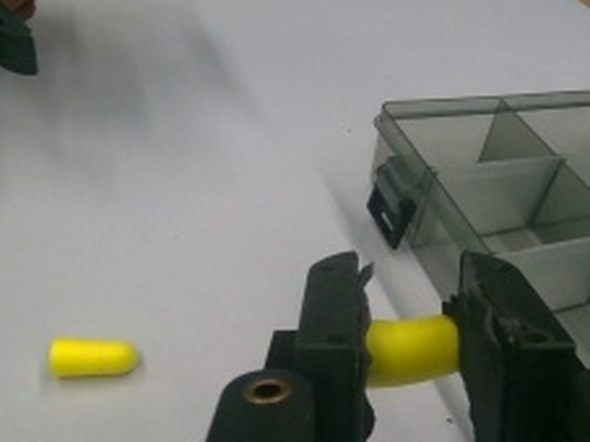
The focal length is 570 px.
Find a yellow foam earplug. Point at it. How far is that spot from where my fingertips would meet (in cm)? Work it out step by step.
Where the fingertips would meet: at (404, 306), depth ≈ 11.2 cm
Yellow foam earplug: at (411, 347), depth ≈ 9.6 cm
Forward = object depth − fingertip depth = 9.6 − 11.2 = -1.6 cm
Right of the fingertips ≈ 0.0 cm
Down from the fingertips ≈ 0.6 cm
Straight-line distance = √(forward² + right² + down²) = √((-1.6)² + 0.0² + 0.6²) = 1.7 cm
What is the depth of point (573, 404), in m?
0.070
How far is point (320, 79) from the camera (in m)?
0.342
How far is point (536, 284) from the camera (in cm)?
21.1
